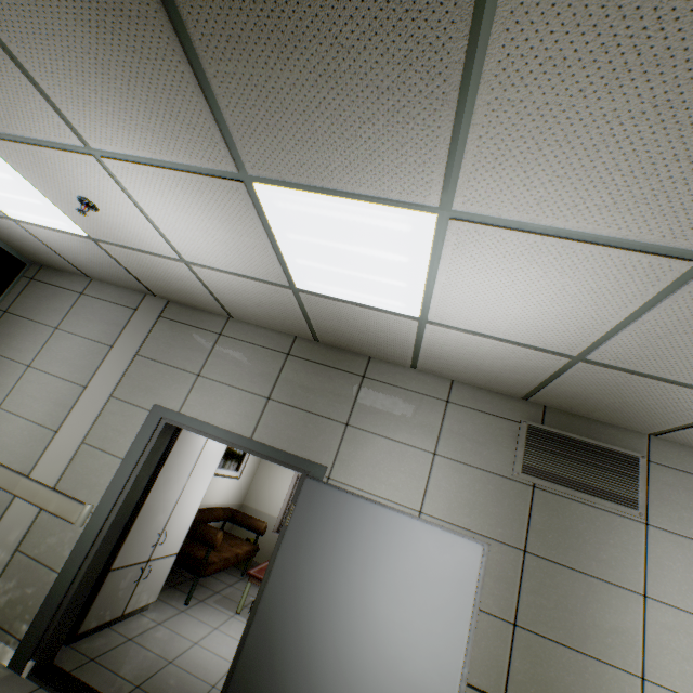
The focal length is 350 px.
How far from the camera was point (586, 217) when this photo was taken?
51.9 inches

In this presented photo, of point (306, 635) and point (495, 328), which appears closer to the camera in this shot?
point (495, 328)

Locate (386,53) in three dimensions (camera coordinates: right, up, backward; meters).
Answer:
(0.12, 0.89, -1.06)

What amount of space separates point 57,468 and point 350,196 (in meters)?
3.72

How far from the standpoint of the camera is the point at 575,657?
94.0 inches

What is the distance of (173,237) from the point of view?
8.44 feet

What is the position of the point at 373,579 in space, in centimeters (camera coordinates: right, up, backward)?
(19, -163, -242)

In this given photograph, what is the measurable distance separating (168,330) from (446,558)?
3434 mm

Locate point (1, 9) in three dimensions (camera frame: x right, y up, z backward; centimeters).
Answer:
(-135, 132, -136)

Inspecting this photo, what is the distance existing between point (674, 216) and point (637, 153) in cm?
31

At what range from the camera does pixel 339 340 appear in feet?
10.8

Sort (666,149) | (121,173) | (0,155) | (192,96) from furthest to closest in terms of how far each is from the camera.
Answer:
(0,155) → (121,173) → (192,96) → (666,149)

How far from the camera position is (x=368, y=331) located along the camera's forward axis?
2.91 metres

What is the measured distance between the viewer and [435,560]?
234 centimetres

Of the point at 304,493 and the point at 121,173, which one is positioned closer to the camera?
the point at 121,173

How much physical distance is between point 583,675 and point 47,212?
5.36m

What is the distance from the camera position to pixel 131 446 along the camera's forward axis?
3311mm

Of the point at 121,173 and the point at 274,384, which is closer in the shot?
the point at 121,173

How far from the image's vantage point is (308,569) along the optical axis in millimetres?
2607

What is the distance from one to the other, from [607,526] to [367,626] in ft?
6.46

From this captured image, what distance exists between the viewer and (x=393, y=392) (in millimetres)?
3279

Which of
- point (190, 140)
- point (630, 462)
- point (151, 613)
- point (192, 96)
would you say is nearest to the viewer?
point (192, 96)

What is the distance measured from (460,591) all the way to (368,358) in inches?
77.3
